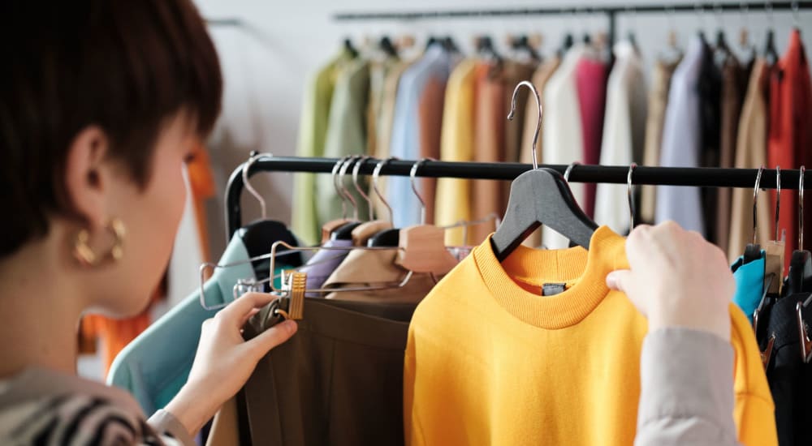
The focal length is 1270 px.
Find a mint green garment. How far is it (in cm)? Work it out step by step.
Position in the image: (313, 147)
Opposite edges: (300, 238), (330, 61)
Apparent span = sqrt((330 - 300)**2 + (238 - 61)**2) = 180 px
True span ~ 66.5 cm
Depth = focal length * true span / apparent span = 1270 * 66.5 / 180 = 469.2 cm
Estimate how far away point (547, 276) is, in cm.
266.6
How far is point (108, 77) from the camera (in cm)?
223.7
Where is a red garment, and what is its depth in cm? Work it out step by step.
Position in the image: (591, 115)
Opposite edges: (591, 58), (591, 216)
Apparent span = 216 - 58 = 158 px
True span ~ 53.4 cm
Depth = focal length * true span / apparent span = 1270 * 53.4 / 158 = 429.2 cm
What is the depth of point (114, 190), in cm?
229.5
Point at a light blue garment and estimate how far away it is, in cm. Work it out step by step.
Position in the image: (682, 142)
Opposite edges: (679, 223), (695, 36)
Apparent span = sqrt((695 - 679)**2 + (223 - 36)**2) = 188 px
True span ~ 60.6 cm
Depth = focal length * true span / apparent span = 1270 * 60.6 / 188 = 409.4 cm
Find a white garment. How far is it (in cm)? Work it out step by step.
Position in the image: (563, 130)
Opposite edges: (558, 248), (574, 45)
Apparent span = sqrt((574 - 558)**2 + (248 - 45)**2) = 204 px
True span ~ 67.8 cm
Depth = focal length * true span / apparent span = 1270 * 67.8 / 204 = 422.1 cm
